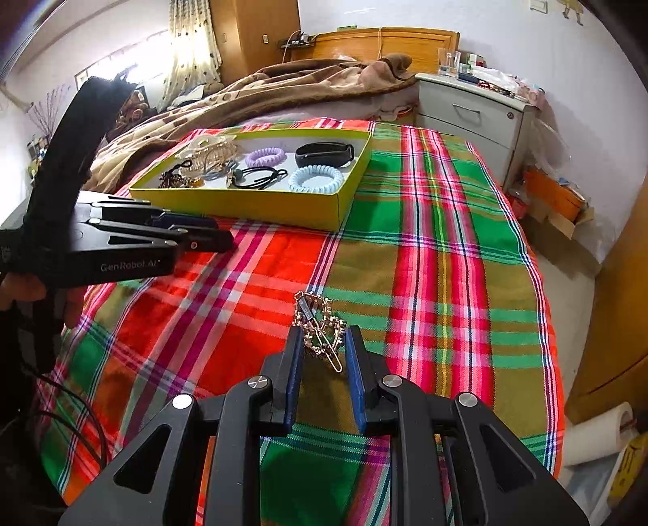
From the camera, how far is the spot at pixel x=286, y=443? Answer in a sentence.
It's 0.095 m away.
From the camera, how far is the gold openwork hair clip at x=319, y=330? Answer in a sentence.
It's 0.132 m away.
From the camera, how far is the plaid cloth at x=438, y=283? Answer in a sentence.
It's 0.149 m away.
From the camera, how far is the spot at pixel x=157, y=433? Answer in a sentence.
It's 0.048 m away.
From the camera, how far is the spot at pixel x=214, y=431? Answer in a sentence.
It's 0.061 m away.
From the camera, how far is the spot at pixel x=463, y=353? Answer in a sentence.
It's 0.118 m away.
What depth would a depth sensor at the camera report for the spot at pixel x=334, y=279? Tell me briefly.
Looks like 0.159 m.
